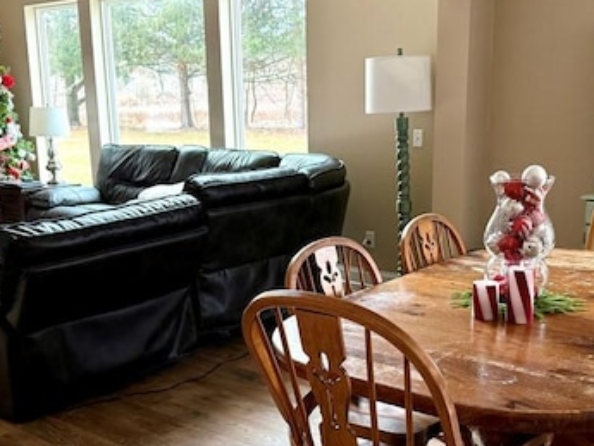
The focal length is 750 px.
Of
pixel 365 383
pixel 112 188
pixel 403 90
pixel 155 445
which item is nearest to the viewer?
pixel 365 383

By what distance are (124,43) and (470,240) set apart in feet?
13.3

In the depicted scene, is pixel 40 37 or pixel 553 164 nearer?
pixel 553 164

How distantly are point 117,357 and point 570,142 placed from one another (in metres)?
2.90

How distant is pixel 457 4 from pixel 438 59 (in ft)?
1.09

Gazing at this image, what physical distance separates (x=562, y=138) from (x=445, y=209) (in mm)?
819

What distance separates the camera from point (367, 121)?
5.44m

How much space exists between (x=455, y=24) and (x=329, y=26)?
49.7 inches

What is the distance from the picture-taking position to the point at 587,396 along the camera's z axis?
1.53 m

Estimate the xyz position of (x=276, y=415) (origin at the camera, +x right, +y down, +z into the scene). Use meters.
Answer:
(-0.09, 0.86, 3.30)

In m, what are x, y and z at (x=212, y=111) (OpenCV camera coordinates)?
(-0.70, -0.93, 6.41)

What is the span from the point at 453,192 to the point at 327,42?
5.35 feet

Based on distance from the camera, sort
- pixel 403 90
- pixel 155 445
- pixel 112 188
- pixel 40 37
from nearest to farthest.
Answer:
pixel 155 445 < pixel 403 90 < pixel 112 188 < pixel 40 37

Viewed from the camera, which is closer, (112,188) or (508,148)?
(508,148)

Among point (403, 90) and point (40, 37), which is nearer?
point (403, 90)

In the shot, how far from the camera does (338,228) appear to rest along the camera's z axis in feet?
16.0

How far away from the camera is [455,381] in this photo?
1627mm

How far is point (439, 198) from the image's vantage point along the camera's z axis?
471cm

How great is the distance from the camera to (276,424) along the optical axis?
3200 millimetres

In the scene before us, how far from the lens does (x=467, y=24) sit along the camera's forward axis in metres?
4.49

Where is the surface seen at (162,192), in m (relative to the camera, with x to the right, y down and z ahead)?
(-0.99, -0.22, 5.63)

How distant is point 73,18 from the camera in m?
7.74

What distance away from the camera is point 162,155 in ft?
21.1
